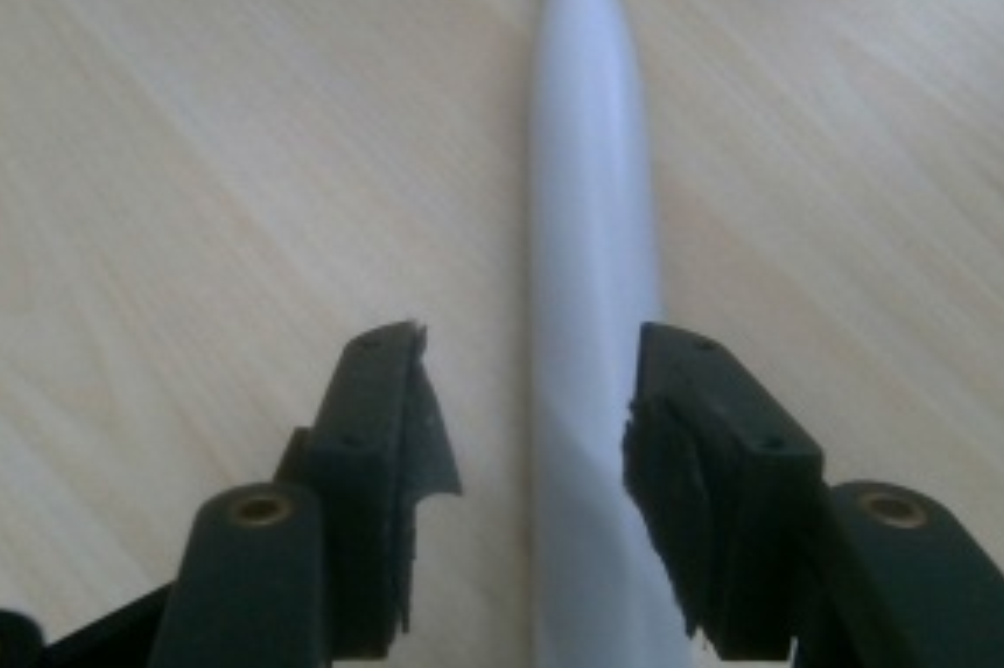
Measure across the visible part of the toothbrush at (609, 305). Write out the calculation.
True size ≈ 2.6 cm
Endpoints: (532, 308), (658, 304)
Apparent size = √((658 - 532)² + (308 - 304)²) = 126 px
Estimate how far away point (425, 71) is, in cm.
18.2
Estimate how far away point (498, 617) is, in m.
0.14
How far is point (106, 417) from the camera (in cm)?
14.6
